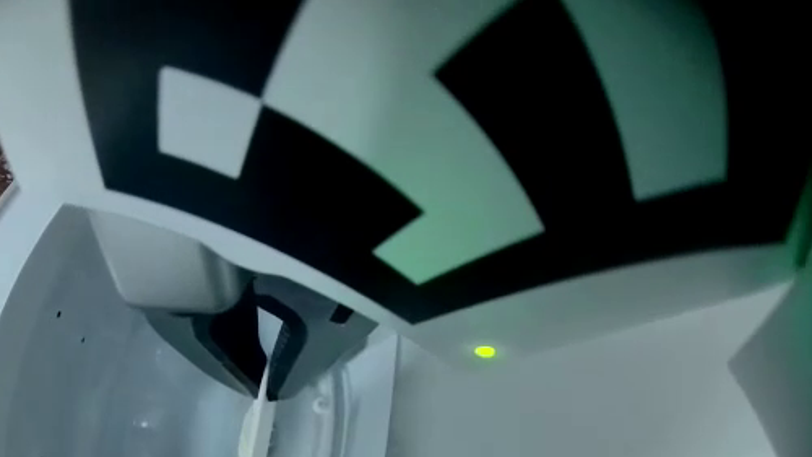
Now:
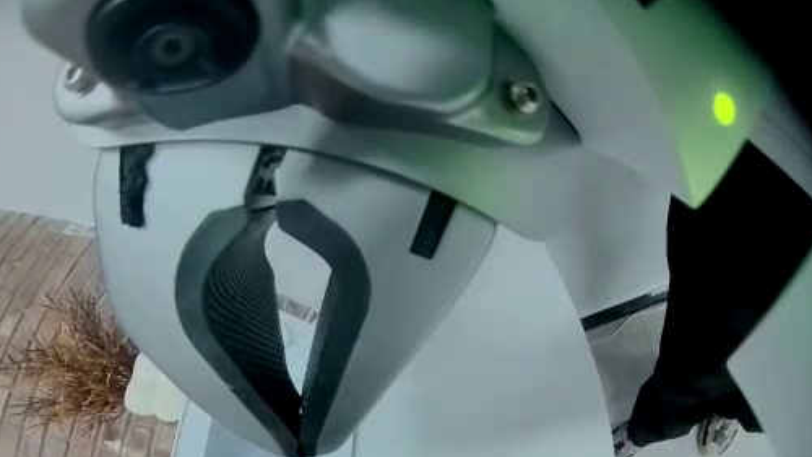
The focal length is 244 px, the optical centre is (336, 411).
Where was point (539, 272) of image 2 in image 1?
out of view
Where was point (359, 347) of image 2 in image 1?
moved
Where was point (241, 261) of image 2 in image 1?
moved
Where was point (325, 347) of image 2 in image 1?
moved
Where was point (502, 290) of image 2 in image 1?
out of view
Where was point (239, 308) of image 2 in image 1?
moved
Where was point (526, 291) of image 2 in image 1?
out of view
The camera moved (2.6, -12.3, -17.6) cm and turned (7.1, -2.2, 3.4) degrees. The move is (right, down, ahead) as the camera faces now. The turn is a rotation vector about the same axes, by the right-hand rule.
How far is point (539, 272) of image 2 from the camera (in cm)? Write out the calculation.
In image 1: out of view, so can't triangulate
Depth by eye ~ 19.6 cm
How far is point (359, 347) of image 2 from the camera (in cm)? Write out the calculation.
In image 1: it moved, so can't triangulate
Depth by eye ~ 7.3 cm
